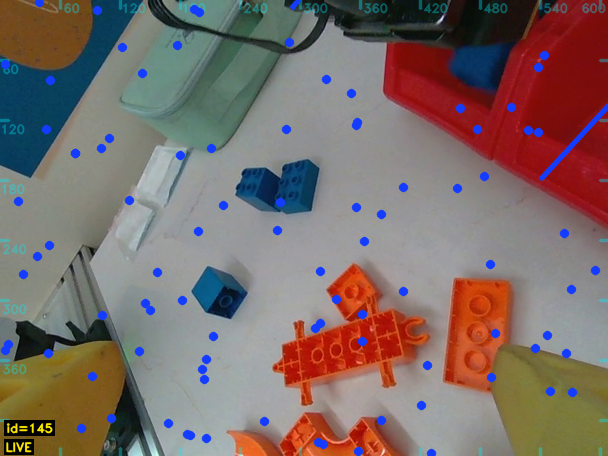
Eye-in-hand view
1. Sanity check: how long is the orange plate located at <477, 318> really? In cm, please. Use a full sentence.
The estimate for the length of the orange plate located at <477, 318> is 6.4cm.
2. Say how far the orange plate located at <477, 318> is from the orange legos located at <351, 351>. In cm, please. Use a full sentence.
The estimated distance from the orange legos located at <351, 351> to the orange plate located at <477, 318> is 8.2cm.
